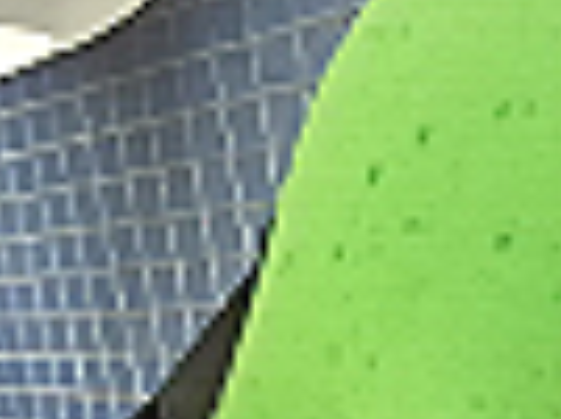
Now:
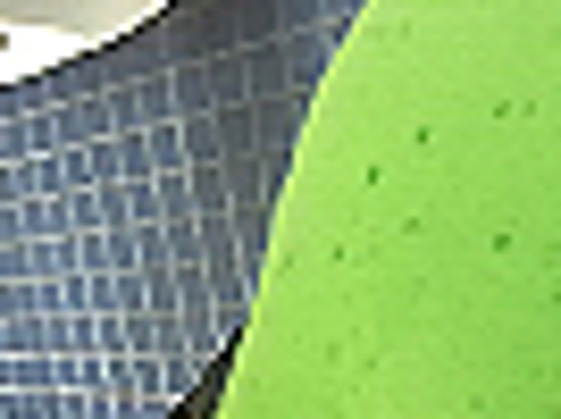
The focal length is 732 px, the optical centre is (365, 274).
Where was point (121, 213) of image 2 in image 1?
[96, 214]
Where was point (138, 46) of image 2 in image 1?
[113, 46]
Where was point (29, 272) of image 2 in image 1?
[4, 272]
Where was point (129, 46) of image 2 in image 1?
[105, 46]
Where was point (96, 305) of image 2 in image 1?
[71, 306]
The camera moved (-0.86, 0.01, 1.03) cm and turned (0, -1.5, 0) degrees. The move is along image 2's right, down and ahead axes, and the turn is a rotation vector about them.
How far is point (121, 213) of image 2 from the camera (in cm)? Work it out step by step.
Same point in image 1: (96, 214)
Lens distortion: small
With the camera's turn undone = (96, 214) rotated by (0, 1.5, 0) degrees = (118, 215)
Shift in x = 118 - 121 = -3 px, too small to triangulate
Depth by eye ≈ 87.2 cm
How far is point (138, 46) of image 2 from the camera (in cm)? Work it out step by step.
Same point in image 1: (113, 46)
Lens distortion: small
With the camera's turn undone = (113, 46) rotated by (0, 1.5, 0) degrees = (134, 48)
Shift in x = 134 - 138 = -4 px, too small to triangulate
Depth by eye ≈ 80.3 cm
